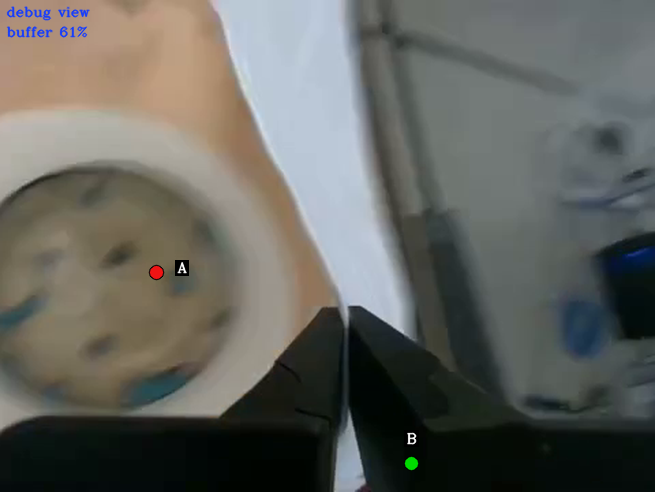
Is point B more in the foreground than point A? yes
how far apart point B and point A about 373 millimetres
